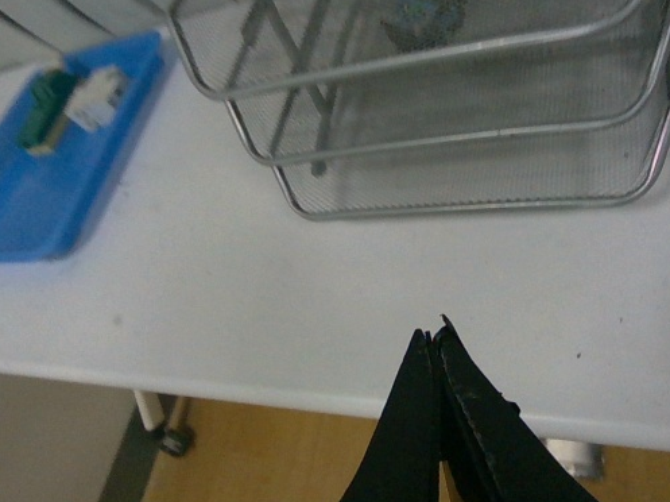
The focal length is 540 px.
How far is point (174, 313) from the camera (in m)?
0.439
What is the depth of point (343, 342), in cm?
36.3
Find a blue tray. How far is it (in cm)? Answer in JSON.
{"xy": [19, 207], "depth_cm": 63.8}
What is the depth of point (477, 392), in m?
0.079
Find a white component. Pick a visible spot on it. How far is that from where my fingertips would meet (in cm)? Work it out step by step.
Where the fingertips would meet: at (408, 340), depth ≈ 10.0 cm
White component: at (93, 101), depth ≈ 61.5 cm
Forward = object depth - fingertip depth = 61.5 - 10.0 = 51.5 cm
Right of the fingertips ≈ -32.2 cm
Down from the fingertips ≈ -15.8 cm
Total distance = √(forward² + right² + down²) = √(51.5² + (-32.2)² + (-15.8)²) = 62.8 cm
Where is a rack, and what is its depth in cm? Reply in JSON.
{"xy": [387, 115], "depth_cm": 44.0}
